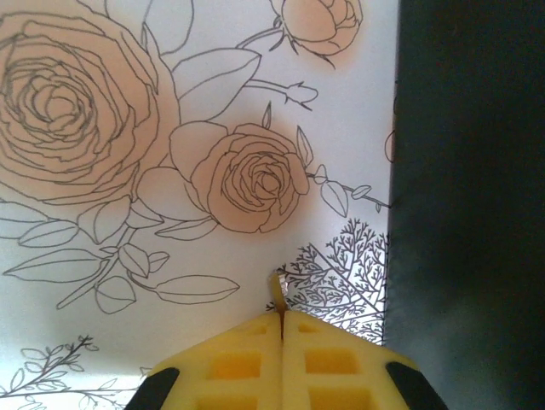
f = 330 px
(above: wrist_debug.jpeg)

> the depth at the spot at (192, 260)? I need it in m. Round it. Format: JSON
{"estimate_m": 0.08}
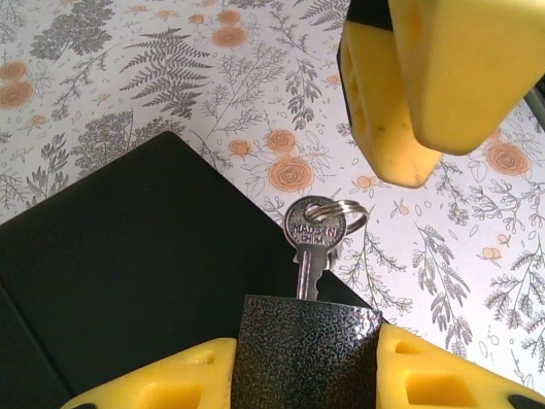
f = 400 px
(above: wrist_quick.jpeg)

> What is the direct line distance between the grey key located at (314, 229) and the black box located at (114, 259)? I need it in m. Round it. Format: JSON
{"estimate_m": 0.06}
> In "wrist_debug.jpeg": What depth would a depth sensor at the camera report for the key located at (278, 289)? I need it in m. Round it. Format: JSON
{"estimate_m": 0.09}
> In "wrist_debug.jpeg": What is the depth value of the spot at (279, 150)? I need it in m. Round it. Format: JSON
{"estimate_m": 0.08}
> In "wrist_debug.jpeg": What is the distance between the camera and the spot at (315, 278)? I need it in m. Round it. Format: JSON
{"estimate_m": 0.09}
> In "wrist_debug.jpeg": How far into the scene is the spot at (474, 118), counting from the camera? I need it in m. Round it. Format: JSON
{"estimate_m": 0.06}
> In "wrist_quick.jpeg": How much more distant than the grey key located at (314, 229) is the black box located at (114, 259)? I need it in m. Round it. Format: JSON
{"estimate_m": 0.02}
